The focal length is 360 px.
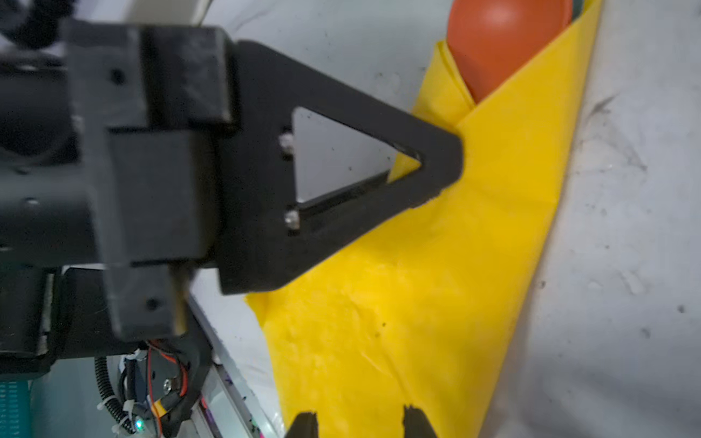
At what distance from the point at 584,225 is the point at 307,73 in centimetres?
9.5

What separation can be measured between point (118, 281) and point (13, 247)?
4.4cm

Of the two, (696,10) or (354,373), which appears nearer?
(696,10)

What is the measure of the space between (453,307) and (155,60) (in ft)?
0.358

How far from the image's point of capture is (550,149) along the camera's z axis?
0.115 meters

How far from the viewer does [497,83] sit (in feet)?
0.411

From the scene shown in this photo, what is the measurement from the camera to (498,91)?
12.0 cm

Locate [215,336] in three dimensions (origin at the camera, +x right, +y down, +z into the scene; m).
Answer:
(-0.092, 0.075, 0.249)

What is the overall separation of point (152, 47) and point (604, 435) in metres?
0.148

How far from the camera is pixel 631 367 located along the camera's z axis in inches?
3.93

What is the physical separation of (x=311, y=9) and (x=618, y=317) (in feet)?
0.741

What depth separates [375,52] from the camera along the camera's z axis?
0.618 ft

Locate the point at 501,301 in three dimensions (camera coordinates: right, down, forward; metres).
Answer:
(0.050, 0.025, 0.118)

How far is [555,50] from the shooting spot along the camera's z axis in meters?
0.112

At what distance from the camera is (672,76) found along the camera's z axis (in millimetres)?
104

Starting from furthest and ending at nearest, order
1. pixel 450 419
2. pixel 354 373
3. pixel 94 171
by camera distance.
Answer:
pixel 354 373 > pixel 450 419 > pixel 94 171

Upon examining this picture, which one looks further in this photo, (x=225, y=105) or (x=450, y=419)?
(x=450, y=419)

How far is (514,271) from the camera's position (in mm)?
118

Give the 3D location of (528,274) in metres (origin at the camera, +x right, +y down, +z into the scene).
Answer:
(0.058, 0.017, 0.117)

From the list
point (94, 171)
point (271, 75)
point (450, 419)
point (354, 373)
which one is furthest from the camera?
point (354, 373)

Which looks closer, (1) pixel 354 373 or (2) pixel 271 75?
(2) pixel 271 75

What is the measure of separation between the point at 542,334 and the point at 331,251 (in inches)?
2.84

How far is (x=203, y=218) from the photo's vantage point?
0.084 m
